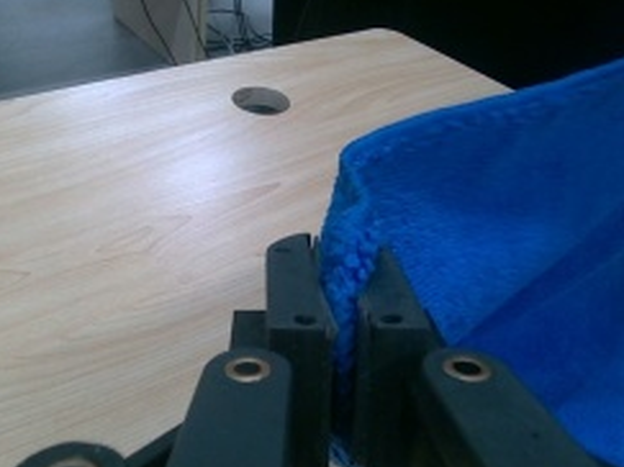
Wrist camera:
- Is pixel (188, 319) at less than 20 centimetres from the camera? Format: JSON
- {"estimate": false}
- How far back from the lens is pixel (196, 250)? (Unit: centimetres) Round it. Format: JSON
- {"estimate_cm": 32}
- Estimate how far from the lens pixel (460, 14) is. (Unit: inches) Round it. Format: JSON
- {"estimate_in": 48}
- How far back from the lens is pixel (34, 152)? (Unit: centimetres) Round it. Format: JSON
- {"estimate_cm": 36}
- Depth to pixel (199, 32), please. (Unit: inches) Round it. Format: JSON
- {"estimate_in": 66}
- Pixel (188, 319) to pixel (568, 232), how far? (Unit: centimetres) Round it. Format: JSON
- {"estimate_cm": 18}
